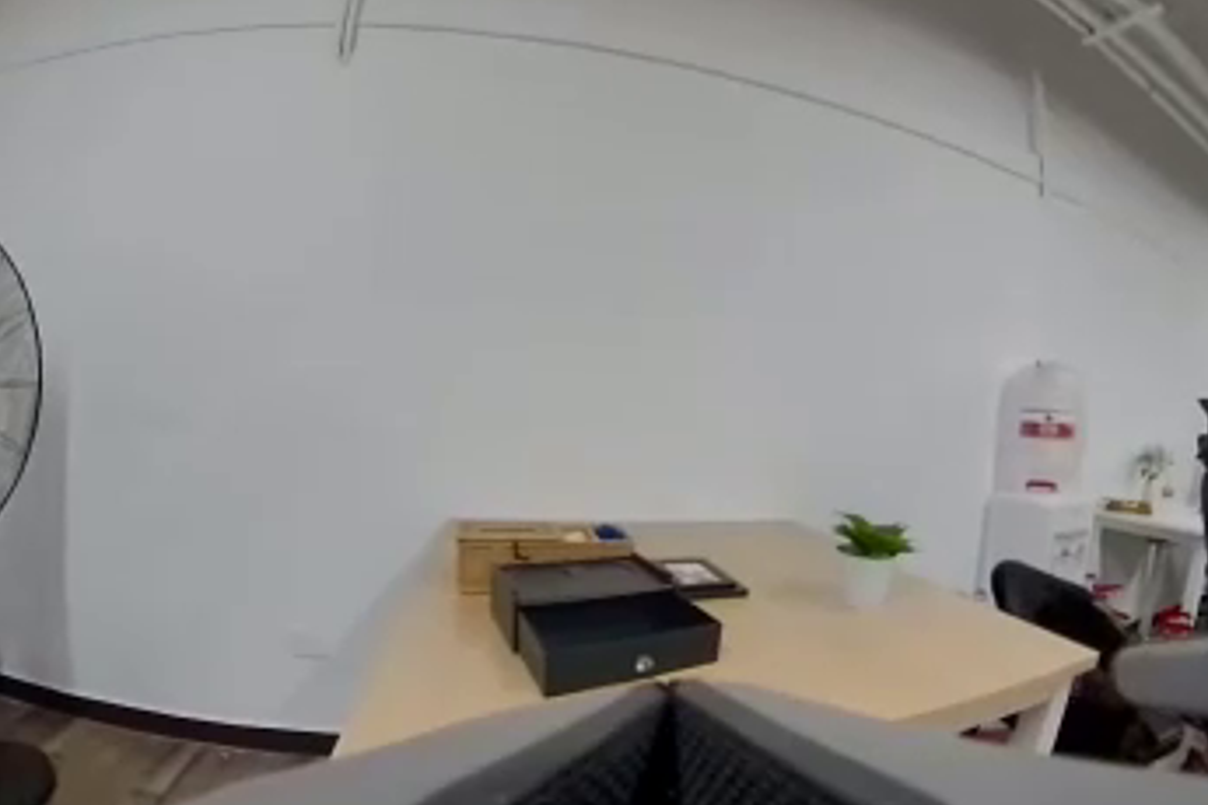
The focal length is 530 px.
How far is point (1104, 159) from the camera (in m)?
1.934
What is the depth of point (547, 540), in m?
0.854
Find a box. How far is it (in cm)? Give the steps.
Location: (488, 547)
Endpoints: (456, 558), (607, 558)
Apparent size = 607 - 456 = 151 px
Physical size ~ 25.0 cm
Distance = focal length * physical size / apparent size = 530 * 25.0 / 151 = 87.7 cm
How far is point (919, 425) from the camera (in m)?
1.684
